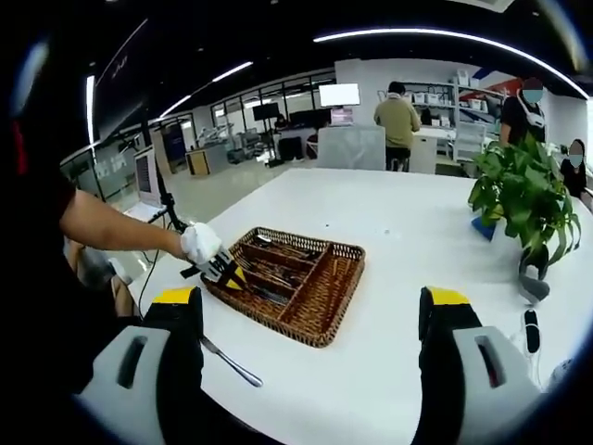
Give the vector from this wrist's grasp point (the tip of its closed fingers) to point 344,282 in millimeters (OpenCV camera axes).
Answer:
(75, 117, 295)

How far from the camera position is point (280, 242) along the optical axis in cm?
58.3

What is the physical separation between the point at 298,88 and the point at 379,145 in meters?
5.415

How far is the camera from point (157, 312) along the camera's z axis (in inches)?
2.50

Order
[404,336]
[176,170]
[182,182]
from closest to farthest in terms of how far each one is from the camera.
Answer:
[404,336] → [182,182] → [176,170]

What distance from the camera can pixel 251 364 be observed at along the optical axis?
264mm

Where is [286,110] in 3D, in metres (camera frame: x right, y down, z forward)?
(-0.626, -3.020, 5.621)

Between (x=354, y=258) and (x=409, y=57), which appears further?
(x=409, y=57)

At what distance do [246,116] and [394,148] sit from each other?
5365mm

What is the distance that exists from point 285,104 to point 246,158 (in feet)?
6.834

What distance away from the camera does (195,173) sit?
5.066m

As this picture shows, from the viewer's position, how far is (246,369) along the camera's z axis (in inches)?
10.03

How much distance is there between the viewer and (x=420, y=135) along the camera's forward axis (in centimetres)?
225.9

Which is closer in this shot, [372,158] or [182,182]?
[372,158]

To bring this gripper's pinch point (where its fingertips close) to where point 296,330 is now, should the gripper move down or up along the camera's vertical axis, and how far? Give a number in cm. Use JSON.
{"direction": "down", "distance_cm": 15.6}

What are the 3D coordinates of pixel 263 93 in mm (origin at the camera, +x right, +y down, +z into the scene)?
(-1412, -3729, 5549)

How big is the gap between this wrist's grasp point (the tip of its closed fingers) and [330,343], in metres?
0.260

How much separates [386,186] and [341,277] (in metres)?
0.578

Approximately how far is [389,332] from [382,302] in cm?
7.5

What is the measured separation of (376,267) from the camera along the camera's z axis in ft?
1.480

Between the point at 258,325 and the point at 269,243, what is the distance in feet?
0.903

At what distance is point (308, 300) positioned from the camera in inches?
15.44

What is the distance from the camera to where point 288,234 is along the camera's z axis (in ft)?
1.828

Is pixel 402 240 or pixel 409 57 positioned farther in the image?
pixel 409 57

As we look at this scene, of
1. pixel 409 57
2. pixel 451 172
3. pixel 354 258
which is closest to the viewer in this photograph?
pixel 354 258

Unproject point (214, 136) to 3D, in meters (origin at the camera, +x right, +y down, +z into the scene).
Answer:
(-2.806, -2.141, 5.238)

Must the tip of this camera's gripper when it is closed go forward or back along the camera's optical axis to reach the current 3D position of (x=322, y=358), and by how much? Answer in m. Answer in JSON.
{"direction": "forward", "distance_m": 0.142}
